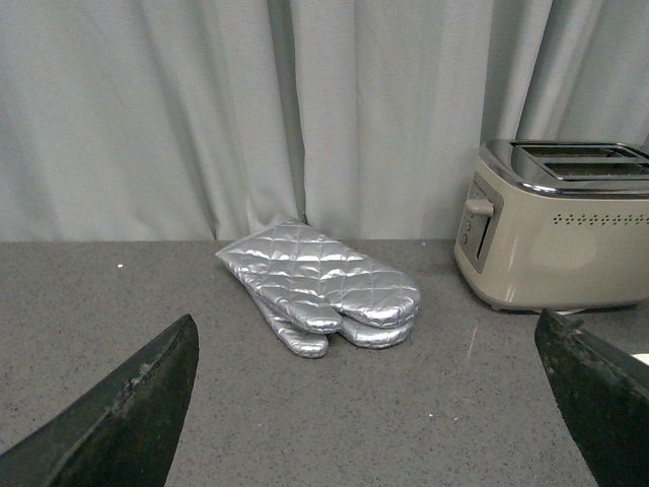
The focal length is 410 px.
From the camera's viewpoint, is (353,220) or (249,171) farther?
(353,220)

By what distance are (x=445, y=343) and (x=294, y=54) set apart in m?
0.42

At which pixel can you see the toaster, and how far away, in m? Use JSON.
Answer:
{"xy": [557, 228], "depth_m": 0.452}

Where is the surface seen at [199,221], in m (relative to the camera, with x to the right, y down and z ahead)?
(-0.201, -0.045, 0.652)

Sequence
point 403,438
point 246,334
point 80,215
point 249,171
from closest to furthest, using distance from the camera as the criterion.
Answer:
point 403,438
point 246,334
point 249,171
point 80,215

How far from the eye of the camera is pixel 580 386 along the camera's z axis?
0.272ft

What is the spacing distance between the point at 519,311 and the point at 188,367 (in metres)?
0.54

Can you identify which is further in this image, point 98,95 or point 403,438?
point 98,95

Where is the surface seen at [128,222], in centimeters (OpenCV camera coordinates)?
(-31.6, -4.3, 65.0)

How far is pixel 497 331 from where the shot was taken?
1.664ft

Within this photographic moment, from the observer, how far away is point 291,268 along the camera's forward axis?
0.56 meters

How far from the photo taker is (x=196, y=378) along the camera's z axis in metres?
0.43

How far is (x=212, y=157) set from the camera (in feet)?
1.99

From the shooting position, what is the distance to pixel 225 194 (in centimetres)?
64.0

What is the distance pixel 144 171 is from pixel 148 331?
24.8 cm

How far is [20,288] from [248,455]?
42.1cm

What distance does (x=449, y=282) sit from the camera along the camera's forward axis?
1.939ft

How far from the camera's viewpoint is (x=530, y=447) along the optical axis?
0.37 m
